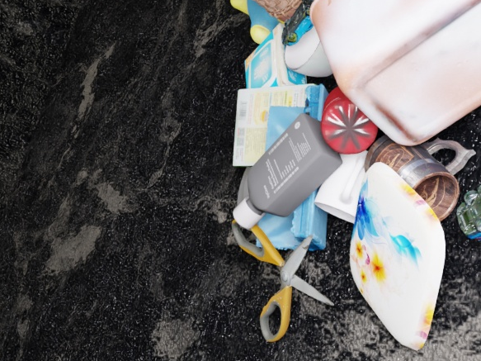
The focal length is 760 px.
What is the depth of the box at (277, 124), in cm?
111.3
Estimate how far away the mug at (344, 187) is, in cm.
101.7
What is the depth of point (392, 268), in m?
0.90
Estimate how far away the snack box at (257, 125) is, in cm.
124.5
